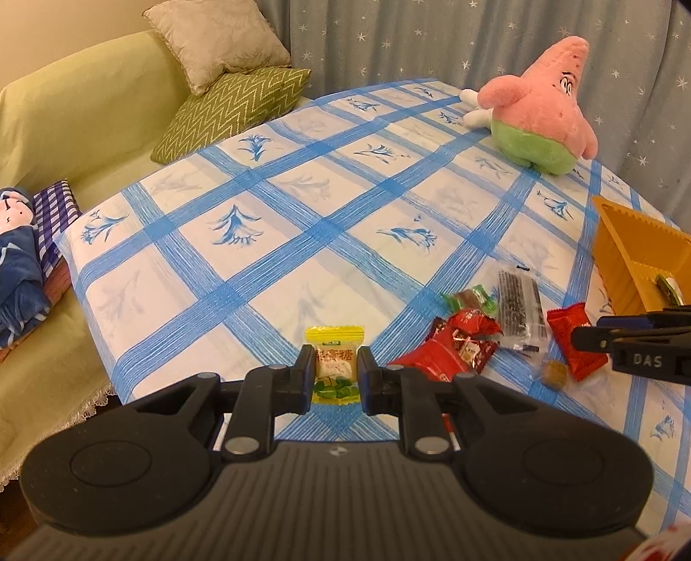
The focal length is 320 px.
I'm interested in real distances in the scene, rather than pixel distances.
How long would a straight line from the spot at pixel <191, 63> to the spot at pixel <392, 75> be?
63.5 cm
How long would a straight line from the spot at pixel <297, 116> to the spot at pixel <321, 247> be?
28.2 cm
How long would a straight line from the spot at pixel <592, 223> to the spot at pixel <540, 197> be?
9.7 cm
If you measured from the camera, how much farther would the spot at pixel <592, 223> be than the spot at pixel <321, 247>?
8.6 cm
So which is further, the spot at pixel <540, 197> or the spot at pixel <509, 271>?
The spot at pixel <540, 197>
Does the spot at pixel <297, 116> appear closer to the camera than the spot at pixel <392, 75> in this picture?
Yes
